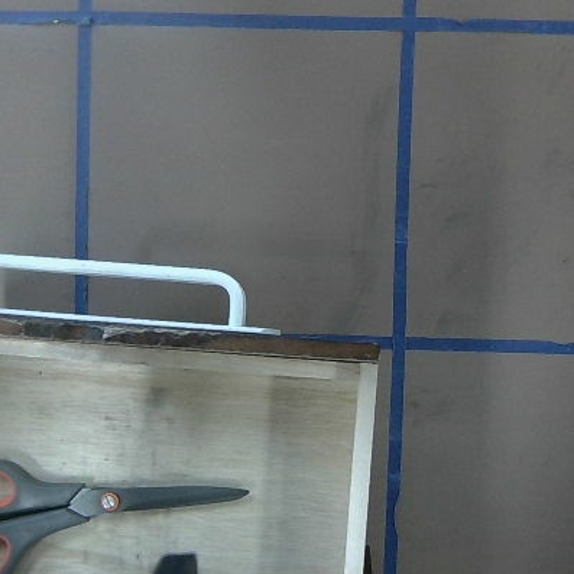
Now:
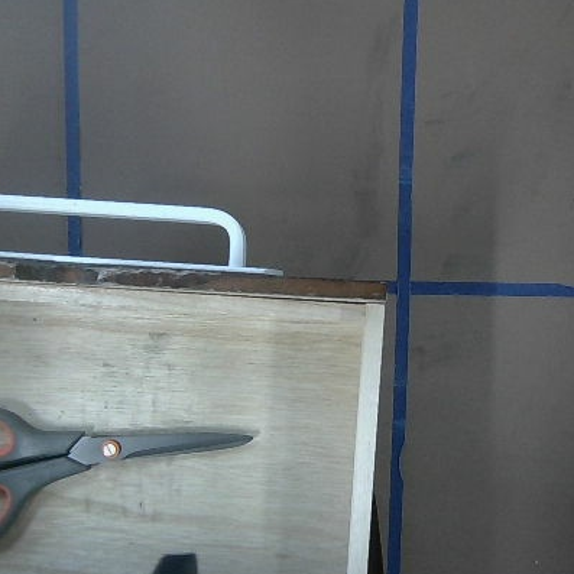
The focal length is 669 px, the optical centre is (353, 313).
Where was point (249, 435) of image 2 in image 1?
[245, 489]
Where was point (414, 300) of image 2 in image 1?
[409, 355]
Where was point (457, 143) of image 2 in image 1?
[451, 206]
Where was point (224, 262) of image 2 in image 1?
[224, 321]
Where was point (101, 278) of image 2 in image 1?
[107, 337]
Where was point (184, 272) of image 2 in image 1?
[185, 332]
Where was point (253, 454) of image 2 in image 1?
[249, 508]
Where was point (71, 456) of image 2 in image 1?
[71, 507]
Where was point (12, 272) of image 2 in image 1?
[21, 330]
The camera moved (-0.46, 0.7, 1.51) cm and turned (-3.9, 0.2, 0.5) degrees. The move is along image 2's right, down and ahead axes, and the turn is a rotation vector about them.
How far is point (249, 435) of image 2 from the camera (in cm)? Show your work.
In image 1: (245, 489)
Lens distortion: small
Without the rotation = (245, 489) rotated by (3.9, -0.2, -0.5) degrees = (246, 442)
Parallax in y = 442 − 435 = 7 px, too small to triangulate
Depth ≈ 39.1 cm
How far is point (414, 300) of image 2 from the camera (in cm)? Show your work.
In image 1: (409, 355)
Lens distortion: small
Without the rotation = (409, 355) rotated by (3.9, -0.2, -0.5) degrees = (407, 309)
Parallax in y = 309 − 300 = 9 px, too small to triangulate
Depth ≈ 50.3 cm
